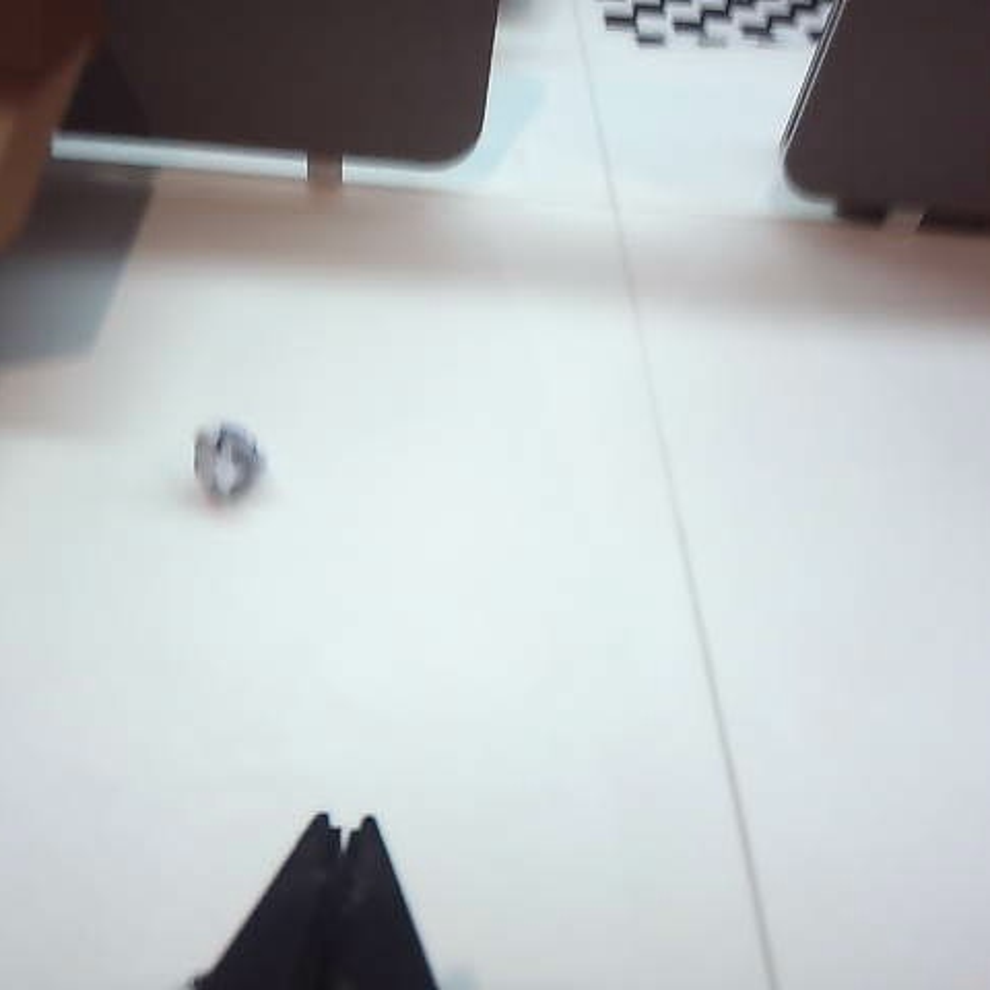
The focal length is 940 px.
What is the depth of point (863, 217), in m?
0.68
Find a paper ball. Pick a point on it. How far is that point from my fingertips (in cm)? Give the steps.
Where the fingertips would meet: pixel (349, 857), depth ~ 9.6 cm
Paper ball: pixel (225, 460), depth ~ 43.6 cm
Forward = object depth - fingertip depth = 43.6 - 9.6 = 34.0 cm
Right of the fingertips ~ -8.9 cm
Down from the fingertips ~ -5.2 cm
Distance = sqrt(forward**2 + right**2 + down**2) = sqrt(34.0**2 + (-8.9)**2 + (-5.2)**2) = 35.5 cm
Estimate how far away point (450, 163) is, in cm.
63.1
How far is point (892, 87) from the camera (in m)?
0.58
